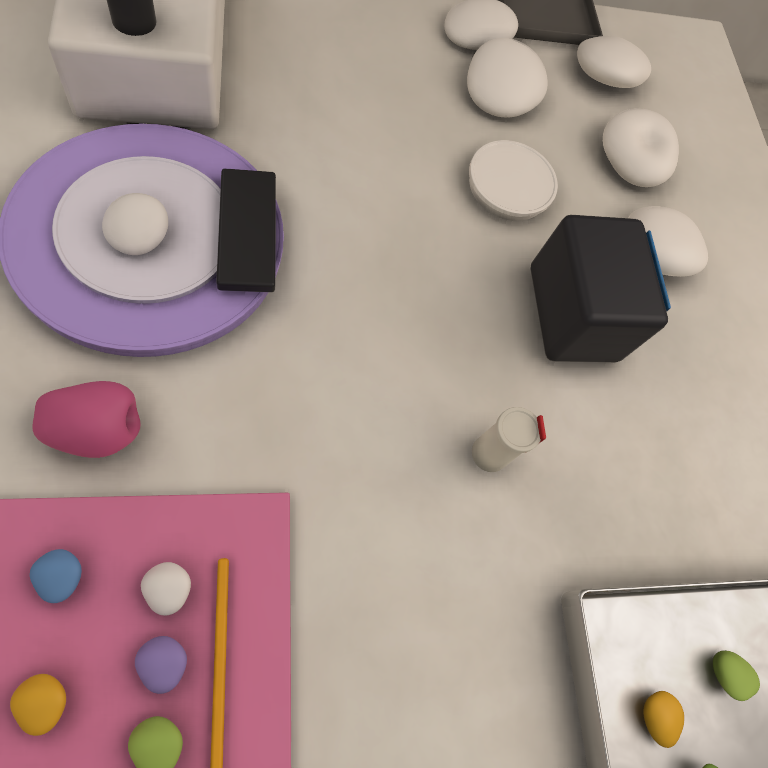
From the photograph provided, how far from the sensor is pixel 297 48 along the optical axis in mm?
1107

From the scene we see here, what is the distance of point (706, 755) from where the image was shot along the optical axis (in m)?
0.772

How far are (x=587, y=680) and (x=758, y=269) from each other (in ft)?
2.582

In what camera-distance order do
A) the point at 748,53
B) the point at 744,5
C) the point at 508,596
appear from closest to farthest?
the point at 508,596 < the point at 744,5 < the point at 748,53

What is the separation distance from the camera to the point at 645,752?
0.760 m

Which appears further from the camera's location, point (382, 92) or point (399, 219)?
point (382, 92)

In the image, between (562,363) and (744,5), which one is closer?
(562,363)

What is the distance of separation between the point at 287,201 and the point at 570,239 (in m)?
0.436

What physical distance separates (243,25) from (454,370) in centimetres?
73.6

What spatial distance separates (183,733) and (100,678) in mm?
110

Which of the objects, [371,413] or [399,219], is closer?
[371,413]

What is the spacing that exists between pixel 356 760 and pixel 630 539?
46.0cm

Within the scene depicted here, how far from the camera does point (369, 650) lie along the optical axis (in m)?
0.753

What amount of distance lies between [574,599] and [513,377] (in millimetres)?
322

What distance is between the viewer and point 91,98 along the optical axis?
0.927 meters

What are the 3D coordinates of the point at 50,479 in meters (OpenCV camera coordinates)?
(-0.409, 0.117, 0.762)

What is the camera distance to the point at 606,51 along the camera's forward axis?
1153 mm

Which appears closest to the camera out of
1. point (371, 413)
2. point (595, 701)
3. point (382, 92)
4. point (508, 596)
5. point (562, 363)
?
point (595, 701)

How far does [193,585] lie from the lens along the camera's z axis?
73.7cm

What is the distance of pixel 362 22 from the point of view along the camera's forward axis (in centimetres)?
116.2

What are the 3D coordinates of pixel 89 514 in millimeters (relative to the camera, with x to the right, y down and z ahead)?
(-354, 157, 746)

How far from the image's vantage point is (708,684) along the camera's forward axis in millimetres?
805

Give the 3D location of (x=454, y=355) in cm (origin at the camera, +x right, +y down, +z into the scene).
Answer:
(10.5, -4.3, 92.8)
